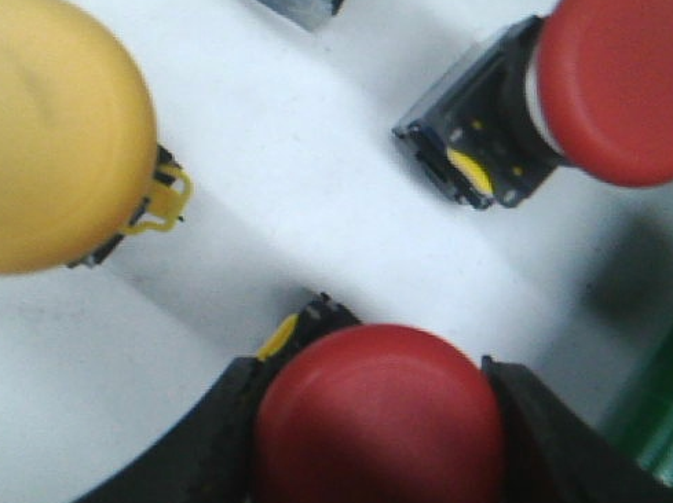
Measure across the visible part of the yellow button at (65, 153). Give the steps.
Physical size: about 3.5 cm
Endpoints: (65, 0), (65, 265)
Size in the image = 265 - 0 = 265 px
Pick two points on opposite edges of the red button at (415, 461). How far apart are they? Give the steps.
Physical size: about 3.8 cm
Endpoints: (252, 461), (504, 461)
Size in the image = 504 - 252 = 252 px
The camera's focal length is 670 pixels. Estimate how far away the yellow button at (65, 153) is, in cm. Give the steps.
Depth = focal length * physical size / size in the image = 670 * 3.5 / 265 = 8.8 cm
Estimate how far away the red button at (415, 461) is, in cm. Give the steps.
Depth = focal length * physical size / size in the image = 670 * 3.8 / 252 = 10.1 cm
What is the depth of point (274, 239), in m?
0.171
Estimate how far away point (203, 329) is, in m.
0.167
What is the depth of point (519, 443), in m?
0.101
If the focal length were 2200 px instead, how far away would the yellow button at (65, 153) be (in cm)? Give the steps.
Depth = focal length * physical size / size in the image = 2200 * 3.5 / 265 = 29.1 cm
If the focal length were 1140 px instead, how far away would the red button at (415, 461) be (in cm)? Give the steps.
Depth = focal length * physical size / size in the image = 1140 * 3.8 / 252 = 17.2 cm
